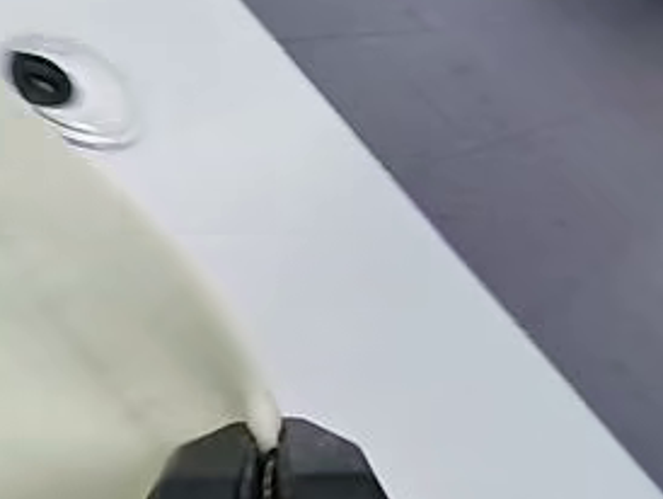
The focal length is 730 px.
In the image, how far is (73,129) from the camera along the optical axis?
26.8 cm

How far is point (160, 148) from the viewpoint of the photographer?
0.983 ft

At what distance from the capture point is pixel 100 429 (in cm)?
9.9

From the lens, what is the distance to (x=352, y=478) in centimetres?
7.3

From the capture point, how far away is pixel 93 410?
10.1 cm

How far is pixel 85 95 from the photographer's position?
293mm

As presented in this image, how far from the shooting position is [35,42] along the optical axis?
29.6 centimetres

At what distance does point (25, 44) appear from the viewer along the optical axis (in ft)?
0.951

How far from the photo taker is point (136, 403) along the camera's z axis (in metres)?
0.103
